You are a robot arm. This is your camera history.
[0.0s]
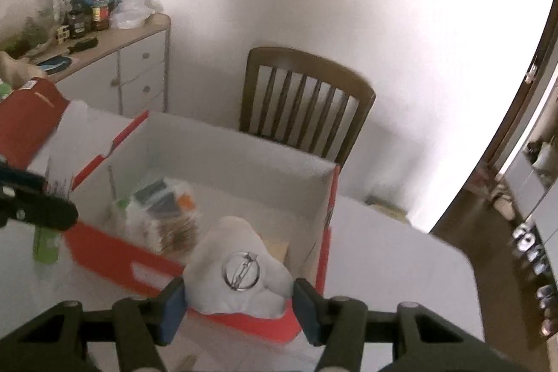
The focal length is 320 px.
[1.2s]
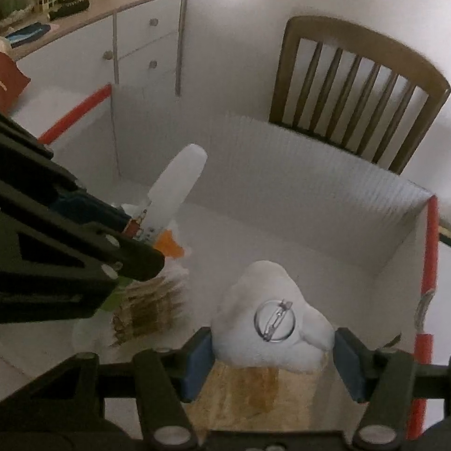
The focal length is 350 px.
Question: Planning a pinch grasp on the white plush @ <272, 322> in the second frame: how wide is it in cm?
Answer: Edge to edge, the white plush @ <272, 322> in the second frame spans 4.6 cm.

